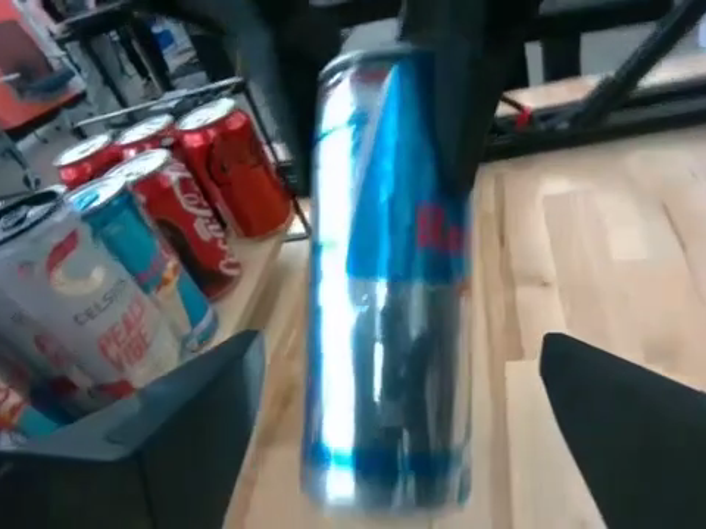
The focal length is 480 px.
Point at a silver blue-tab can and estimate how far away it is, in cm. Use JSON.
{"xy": [387, 425], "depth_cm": 12.5}
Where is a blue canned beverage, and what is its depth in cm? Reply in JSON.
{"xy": [102, 199], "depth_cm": 29.9}
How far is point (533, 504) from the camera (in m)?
0.258
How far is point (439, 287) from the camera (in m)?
0.132
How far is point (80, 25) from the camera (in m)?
3.512
